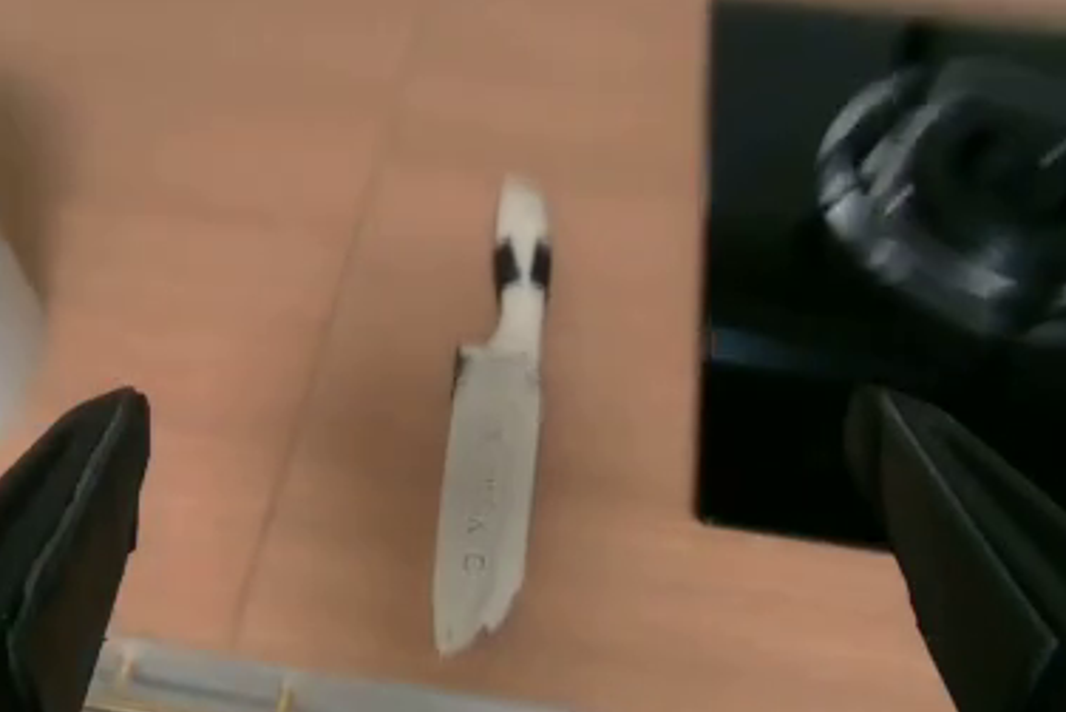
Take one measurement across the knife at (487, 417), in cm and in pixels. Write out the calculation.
True size: about 4.0 cm
Opposite edges: (452, 413), (539, 423)
Size in pixels = sqrt((539 - 452)^2 + (423 - 413)^2) = 88 px
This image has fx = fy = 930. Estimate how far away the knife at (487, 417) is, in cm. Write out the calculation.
Depth = focal length * true size / size in pixels = 930 * 4.0 / 88 = 42.3 cm
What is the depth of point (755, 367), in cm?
45.3
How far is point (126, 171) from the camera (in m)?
0.52
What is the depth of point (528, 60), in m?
0.56
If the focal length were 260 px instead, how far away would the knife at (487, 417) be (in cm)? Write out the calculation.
Depth = focal length * true size / size in pixels = 260 * 4.0 / 88 = 11.8 cm
